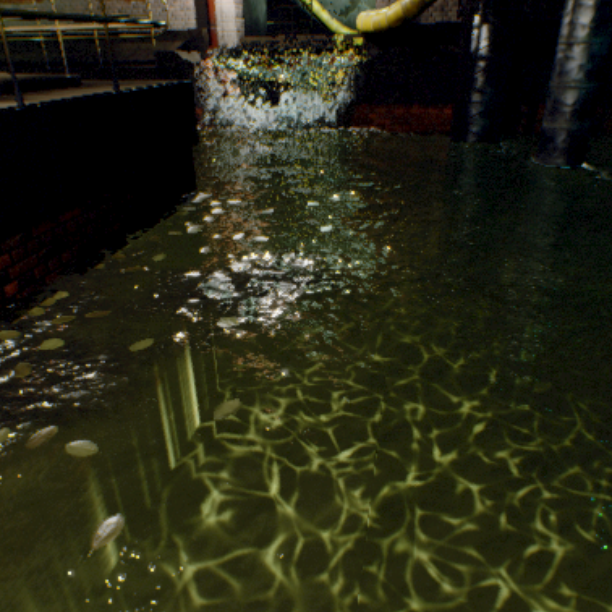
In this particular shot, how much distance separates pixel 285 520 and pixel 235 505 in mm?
658

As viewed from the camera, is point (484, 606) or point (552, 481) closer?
point (484, 606)

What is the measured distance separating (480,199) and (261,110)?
4730mm

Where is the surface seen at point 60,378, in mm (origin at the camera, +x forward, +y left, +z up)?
(4102, 1958, -578)

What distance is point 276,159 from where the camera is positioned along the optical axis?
1110cm

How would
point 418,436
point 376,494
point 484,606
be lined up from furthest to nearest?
point 418,436 > point 376,494 > point 484,606

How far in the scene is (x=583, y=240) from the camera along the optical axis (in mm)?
10360

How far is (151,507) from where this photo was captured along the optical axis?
5765 millimetres

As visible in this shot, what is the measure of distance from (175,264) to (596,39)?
576 cm

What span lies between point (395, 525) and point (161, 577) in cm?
299

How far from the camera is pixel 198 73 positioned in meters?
10.4

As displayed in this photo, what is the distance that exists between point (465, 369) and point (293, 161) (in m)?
5.52

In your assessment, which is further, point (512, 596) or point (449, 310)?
point (449, 310)

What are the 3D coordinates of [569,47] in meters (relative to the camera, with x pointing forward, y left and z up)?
(6.55, -3.27, 3.20)

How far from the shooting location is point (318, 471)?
23.8ft

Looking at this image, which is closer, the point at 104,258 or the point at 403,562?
the point at 104,258

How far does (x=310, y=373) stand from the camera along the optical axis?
31.4ft

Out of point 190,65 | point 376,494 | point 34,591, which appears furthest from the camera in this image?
point 190,65

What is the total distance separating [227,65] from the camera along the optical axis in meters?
11.4

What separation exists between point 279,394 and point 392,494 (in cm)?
240

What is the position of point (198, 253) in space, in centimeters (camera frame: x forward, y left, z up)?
(662, 138, 67)

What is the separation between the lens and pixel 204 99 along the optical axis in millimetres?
10570

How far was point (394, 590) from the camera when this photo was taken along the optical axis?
584cm
